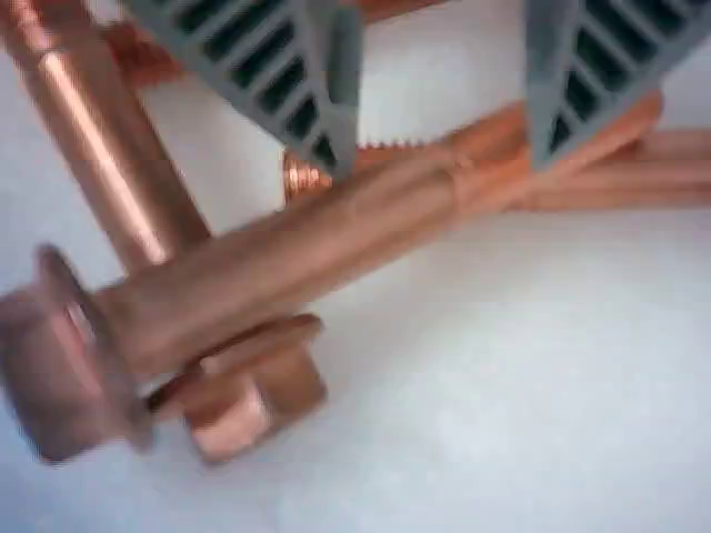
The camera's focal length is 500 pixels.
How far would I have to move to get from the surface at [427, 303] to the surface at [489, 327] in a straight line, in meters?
0.019 m

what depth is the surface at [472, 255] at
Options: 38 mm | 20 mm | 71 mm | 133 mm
133 mm

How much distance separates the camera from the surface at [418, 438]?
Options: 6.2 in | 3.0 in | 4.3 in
6.2 in

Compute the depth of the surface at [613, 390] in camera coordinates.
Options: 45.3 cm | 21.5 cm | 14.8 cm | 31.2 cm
14.8 cm

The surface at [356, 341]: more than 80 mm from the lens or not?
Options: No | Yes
Yes

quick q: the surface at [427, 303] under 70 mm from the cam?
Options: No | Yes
No

